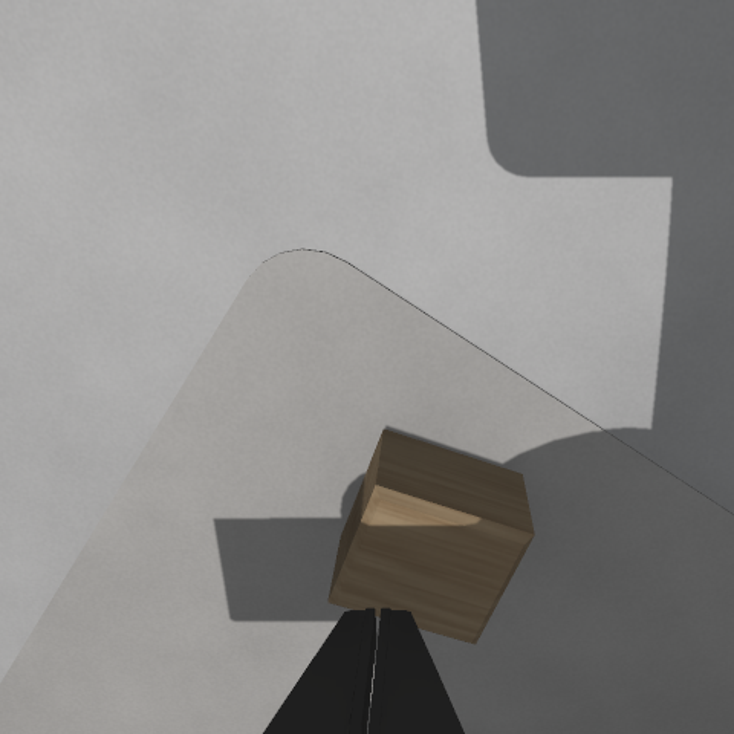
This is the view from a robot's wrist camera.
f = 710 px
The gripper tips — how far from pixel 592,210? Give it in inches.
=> 3
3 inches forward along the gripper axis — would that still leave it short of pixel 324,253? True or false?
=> False.
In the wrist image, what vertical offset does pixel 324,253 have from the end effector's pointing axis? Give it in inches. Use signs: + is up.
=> 2
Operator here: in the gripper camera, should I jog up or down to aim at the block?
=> up
